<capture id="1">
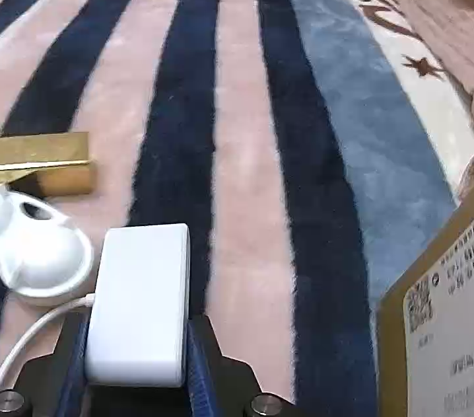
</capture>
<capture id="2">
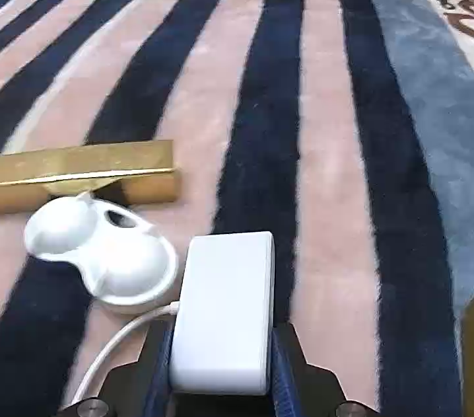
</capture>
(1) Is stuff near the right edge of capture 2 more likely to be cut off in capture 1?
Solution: no
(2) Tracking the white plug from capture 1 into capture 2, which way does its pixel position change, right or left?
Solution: right
